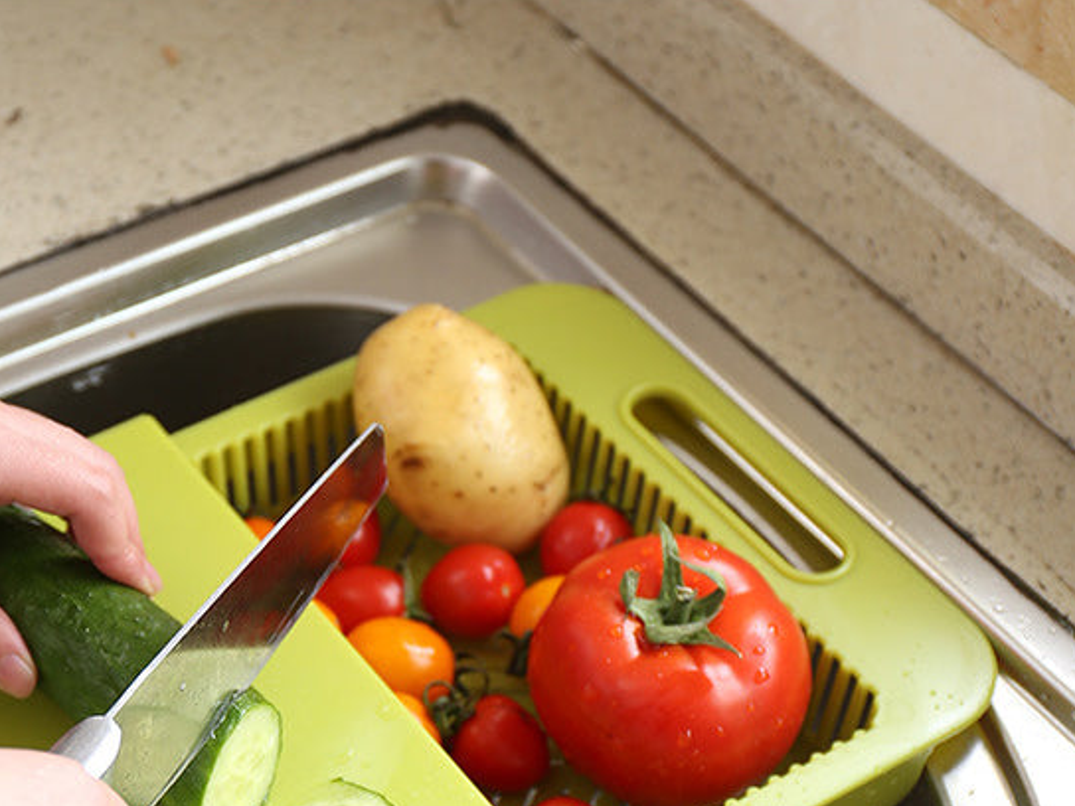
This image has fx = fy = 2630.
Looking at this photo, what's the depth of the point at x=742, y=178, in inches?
Around 36.8 in.
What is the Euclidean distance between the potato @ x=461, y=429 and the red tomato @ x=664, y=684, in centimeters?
It comes to 11.8 cm.
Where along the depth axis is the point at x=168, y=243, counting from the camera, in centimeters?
Approximately 91.3 cm.
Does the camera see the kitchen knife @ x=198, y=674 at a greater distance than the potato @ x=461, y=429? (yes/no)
No.
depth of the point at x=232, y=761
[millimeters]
It's 723 mm away.
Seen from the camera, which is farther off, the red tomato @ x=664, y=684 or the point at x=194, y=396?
The point at x=194, y=396 is the more distant one.
